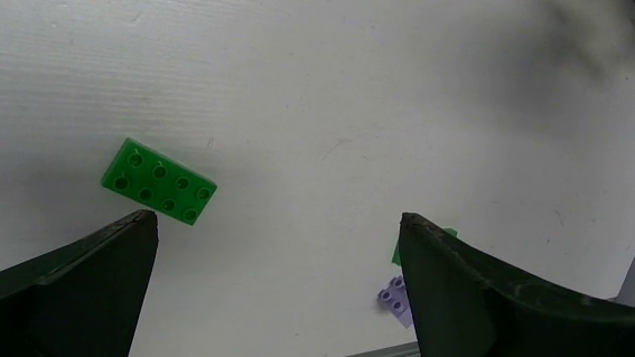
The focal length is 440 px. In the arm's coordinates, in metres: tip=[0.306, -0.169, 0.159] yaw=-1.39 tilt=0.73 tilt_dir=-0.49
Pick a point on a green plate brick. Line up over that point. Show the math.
Green plate brick: pixel (145, 176)
Going straight down, the gripper lands at: (171, 132)
Gap right in the image ≈ -0.019 m
Gap up in the image ≈ -0.023 m
Image right, in the arm's axes = (cos(yaw), sin(yaw)) = (cos(-1.39), sin(-1.39)) = (0.180, -0.984)
Image up, in the arm's axes = (-sin(yaw), cos(yaw)) = (0.984, 0.180)
Move = gap right × image right + gap up × image up = -0.019 × (0.180, -0.984) + (-0.023) × (0.984, 0.180) = (-0.026, 0.015) m
Target = tip + move = (0.306, -0.169) + (-0.026, 0.015) = (0.280, -0.154) m
Length of the move = √((-0.026)² + 0.015²) = 0.030 m
Lined up to begin with (within 0.02 m)? 0.030 ≥ 0.02, so no
